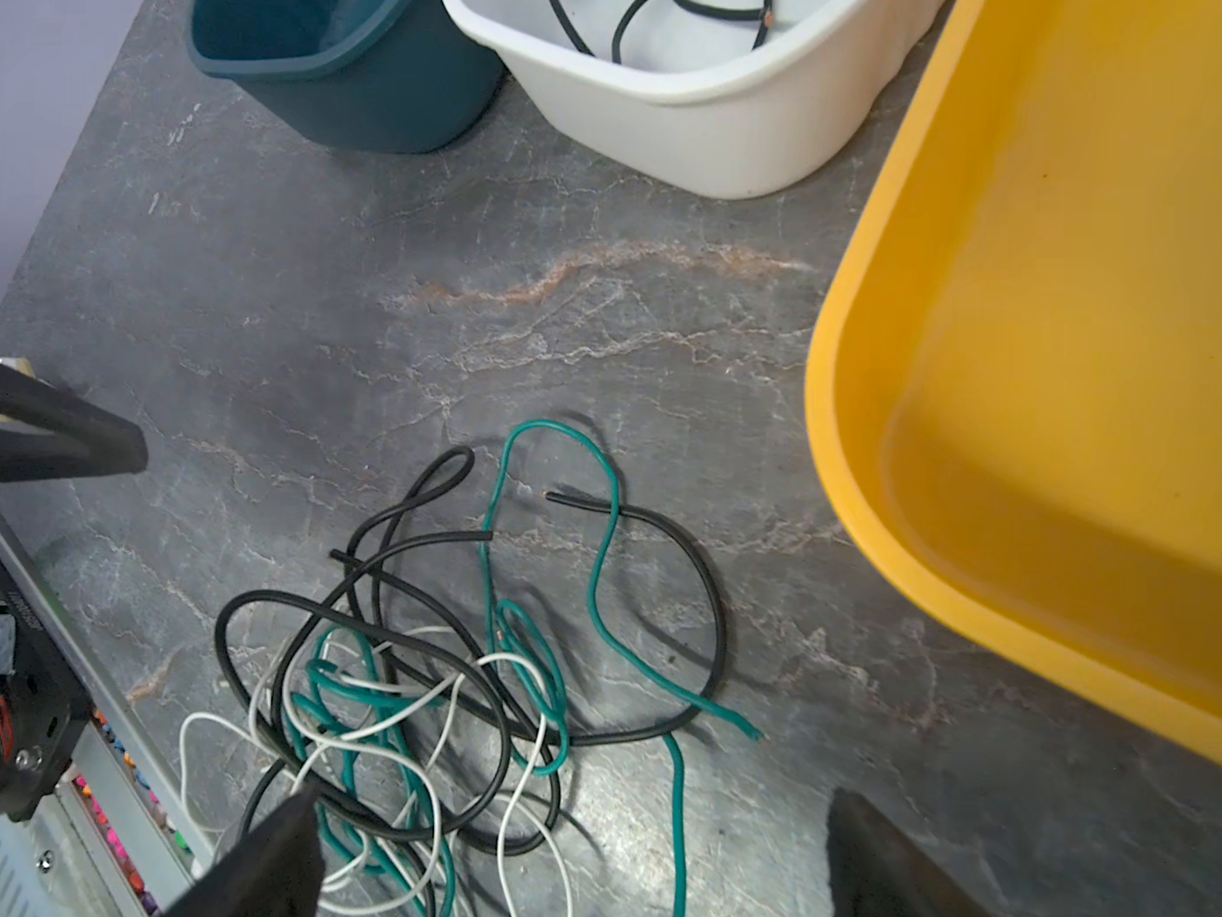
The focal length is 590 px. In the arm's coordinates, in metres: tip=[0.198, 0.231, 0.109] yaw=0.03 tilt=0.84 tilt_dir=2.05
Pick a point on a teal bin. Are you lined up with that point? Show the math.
Teal bin: pixel (363, 64)
Where the gripper would land if it went straight down: (704, 746)
Offset right in the picture ≈ -0.104 m
Offset up in the picture ≈ 0.236 m
Picture right, in the arm's axes = (cos(yaw), sin(yaw)) = (cos(0.03), sin(0.03)) = (1.000, 0.030)
Picture up, in the arm's axes = (-sin(yaw), cos(yaw)) = (-0.030, 1.000)
Move = offset right × picture right + offset up × picture up = -0.104 × (1.000, 0.030) + 0.236 × (-0.030, 1.000) = (-0.111, 0.233) m
Goal = tip + move = (0.198, 0.231) + (-0.111, 0.233) = (0.087, 0.464) m
Length of the move = √((-0.111)² + 0.233²) = 0.258 m
Lined up (within 0.02 m)? 0.258 ≥ 0.02, so no
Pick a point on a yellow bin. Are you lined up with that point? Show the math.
Yellow bin: pixel (1105, 362)
Where the gripper would land if it went straight down: (704, 746)
Offset right in the picture ≈ 0.112 m
Offset up in the picture ≈ 0.094 m
Picture right, in the arm's axes = (cos(yaw), sin(yaw)) = (cos(0.03), sin(0.03)) = (1.000, 0.030)
Picture up, in the arm's axes = (-sin(yaw), cos(yaw)) = (-0.030, 1.000)
Move = offset right × picture right + offset up × picture up = 0.112 × (1.000, 0.030) + 0.094 × (-0.030, 1.000) = (0.109, 0.097) m
Goal = tip + move = (0.198, 0.231) + (0.109, 0.097) = (0.307, 0.328) m
Length of the move = √(0.109² + 0.097²) = 0.146 m
Lined up (within 0.02 m)? 0.146 ≥ 0.02, so no
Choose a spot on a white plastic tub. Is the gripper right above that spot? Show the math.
White plastic tub: pixel (722, 118)
Where the gripper would land if it went straight down: (704, 746)
Offset right in the picture ≈ 0.028 m
Offset up in the picture ≈ 0.160 m
Picture right, in the arm's axes = (cos(yaw), sin(yaw)) = (cos(0.03), sin(0.03)) = (1.000, 0.030)
Picture up, in the arm's axes = (-sin(yaw), cos(yaw)) = (-0.030, 1.000)
Move = offset right × picture right + offset up × picture up = 0.028 × (1.000, 0.030) + 0.160 × (-0.030, 1.000) = (0.023, 0.161) m
Goal = tip + move = (0.198, 0.231) + (0.023, 0.161) = (0.221, 0.392) m
Length of the move = √(0.023² + 0.161²) = 0.163 m
Lined up (within 0.02 m)? 0.163 ≥ 0.02, so no
